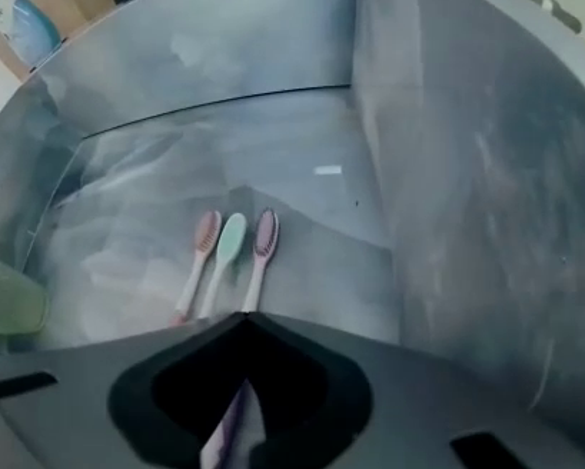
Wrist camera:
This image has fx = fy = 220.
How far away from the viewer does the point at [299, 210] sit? 154 mm
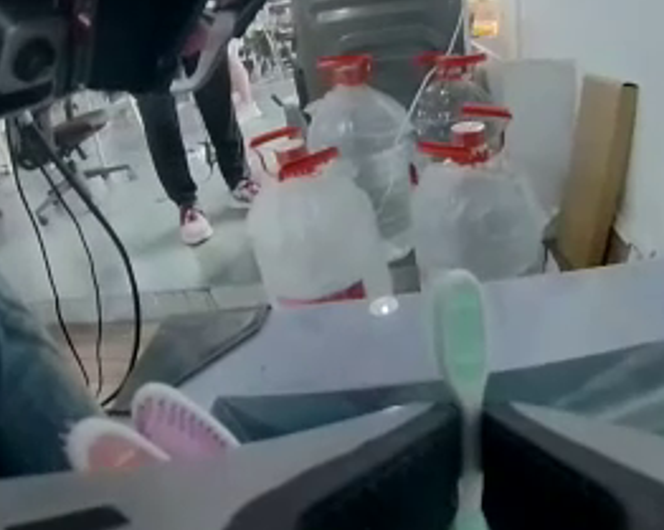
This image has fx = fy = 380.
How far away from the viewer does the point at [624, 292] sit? 134 mm
